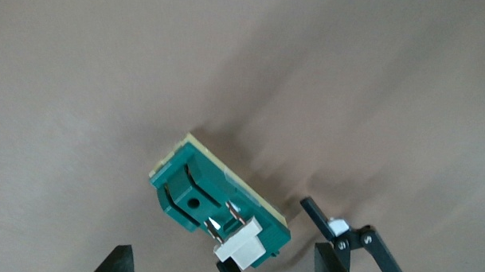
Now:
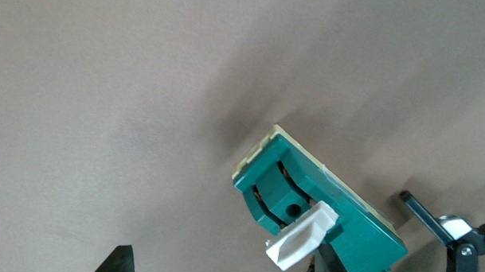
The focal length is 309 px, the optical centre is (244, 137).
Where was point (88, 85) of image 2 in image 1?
[22, 91]
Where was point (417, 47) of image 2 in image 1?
[301, 76]
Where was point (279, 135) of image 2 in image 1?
[188, 143]
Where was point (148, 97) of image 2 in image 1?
[77, 105]
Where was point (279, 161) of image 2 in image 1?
[186, 164]
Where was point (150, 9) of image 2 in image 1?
[79, 30]
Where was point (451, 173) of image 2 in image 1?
[331, 177]
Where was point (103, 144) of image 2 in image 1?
[35, 143]
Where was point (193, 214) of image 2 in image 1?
[118, 207]
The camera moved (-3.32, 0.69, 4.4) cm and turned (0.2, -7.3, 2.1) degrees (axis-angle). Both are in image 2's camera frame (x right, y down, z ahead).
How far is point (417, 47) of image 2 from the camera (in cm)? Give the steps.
Match in image 1: (301, 76)
Lens distortion: small
Without the rotation = (301, 76) rotated by (-0.2, 7.3, -2.1) degrees = (340, 72)
Disparity in x = 340 - 417 = -77 px
Pixels from centre = 340 - 244 = 96 px
Depth = (focal length * move right - pixels from centre * move ahead) / disparity = (309 * (-3.32) - 96 * 4.4) / (-77) = (-1025.88 - 422.4) / (-77) = -1448.28 / (-77) = 18.8 cm
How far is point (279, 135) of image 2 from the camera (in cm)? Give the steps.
Match in image 1: (188, 143)
Lens distortion: small
Without the rotation = (188, 143) rotated by (-0.2, 7.3, -2.1) degrees = (228, 145)
Disparity in x = 228 - 279 = -51 px
Pixels from centre = 228 - 244 = -16 px
Depth = (focal length * move right - pixels from centre * move ahead) / disparity = (309 * (-3.32) - (-16) * 4.4) / (-51) = (-1025.88 - (-70.4)) / (-51) = -955.48 / (-51) = 18.7 cm
